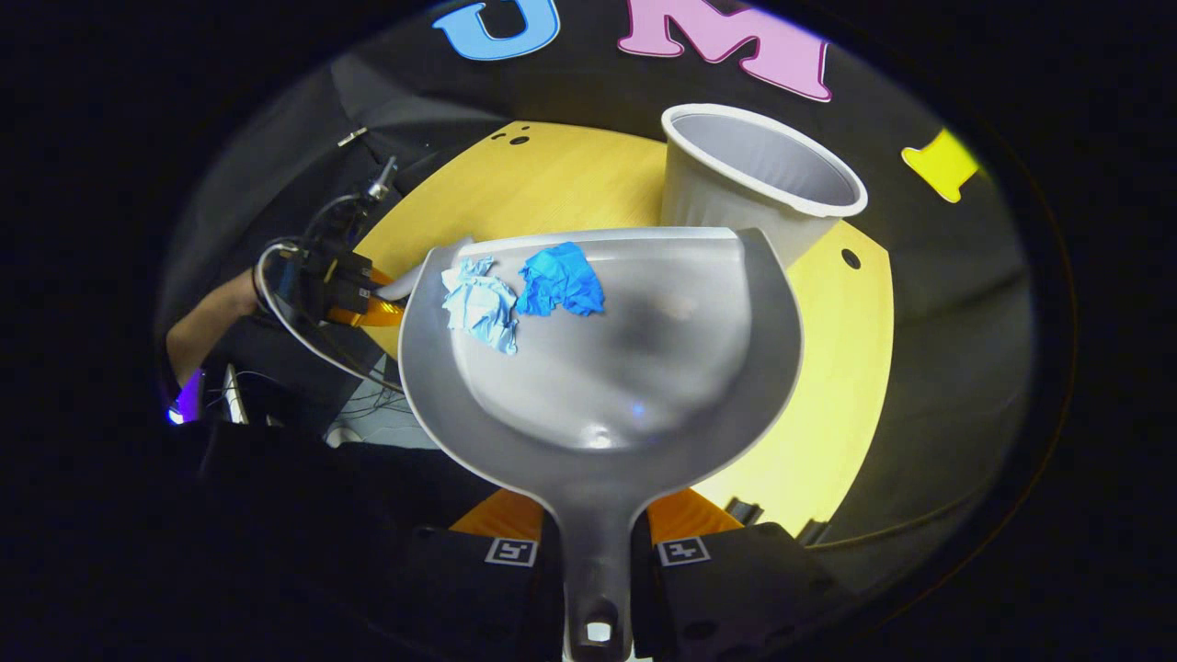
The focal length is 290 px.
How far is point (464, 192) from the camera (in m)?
0.345
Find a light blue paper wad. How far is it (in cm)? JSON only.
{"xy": [480, 308], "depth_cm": 16.4}
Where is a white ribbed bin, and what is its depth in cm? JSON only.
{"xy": [754, 184], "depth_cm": 12.9}
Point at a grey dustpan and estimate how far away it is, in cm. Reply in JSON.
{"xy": [625, 368], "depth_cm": 15.5}
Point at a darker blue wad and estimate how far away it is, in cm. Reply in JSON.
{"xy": [561, 280], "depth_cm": 16.6}
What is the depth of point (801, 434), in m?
0.220
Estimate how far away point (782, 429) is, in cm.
22.5
